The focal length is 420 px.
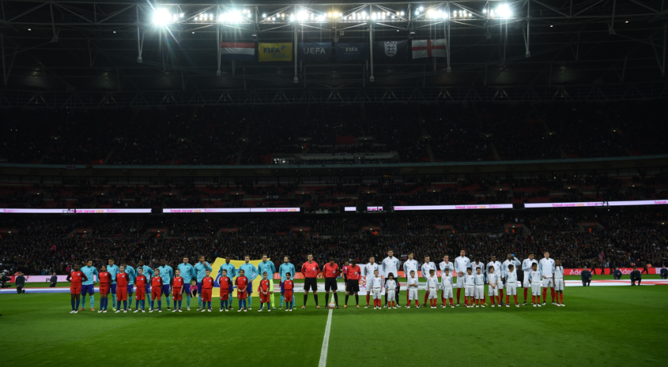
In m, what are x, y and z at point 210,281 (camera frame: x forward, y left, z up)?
(15.91, 4.64, -3.69)

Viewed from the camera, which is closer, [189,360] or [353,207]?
[189,360]

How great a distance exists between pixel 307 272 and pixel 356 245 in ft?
87.0

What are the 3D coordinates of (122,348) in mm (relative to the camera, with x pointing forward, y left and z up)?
(9133, 4581, -3573)

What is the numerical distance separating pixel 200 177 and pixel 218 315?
42911 millimetres

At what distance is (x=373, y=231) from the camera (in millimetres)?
48000

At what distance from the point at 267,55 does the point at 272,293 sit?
75.8 feet

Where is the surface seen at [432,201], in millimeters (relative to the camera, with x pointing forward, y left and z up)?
(48656, -11293, -2095)

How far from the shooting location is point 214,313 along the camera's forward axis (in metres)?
15.0

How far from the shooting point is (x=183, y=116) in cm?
5894

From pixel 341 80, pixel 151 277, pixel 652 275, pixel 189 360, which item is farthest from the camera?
pixel 341 80

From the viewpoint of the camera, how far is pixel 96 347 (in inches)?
365

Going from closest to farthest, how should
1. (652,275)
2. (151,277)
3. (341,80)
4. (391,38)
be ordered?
1. (151,277)
2. (652,275)
3. (391,38)
4. (341,80)

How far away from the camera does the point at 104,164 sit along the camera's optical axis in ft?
166

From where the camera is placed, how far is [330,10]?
37.3 meters

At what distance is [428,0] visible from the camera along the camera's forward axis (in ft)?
110

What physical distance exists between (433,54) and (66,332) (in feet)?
103

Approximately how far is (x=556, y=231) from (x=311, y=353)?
44.4m

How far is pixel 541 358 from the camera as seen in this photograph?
8031mm

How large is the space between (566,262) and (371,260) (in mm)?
28885

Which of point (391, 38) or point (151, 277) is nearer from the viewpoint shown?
point (151, 277)

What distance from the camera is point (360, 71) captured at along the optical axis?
173 feet
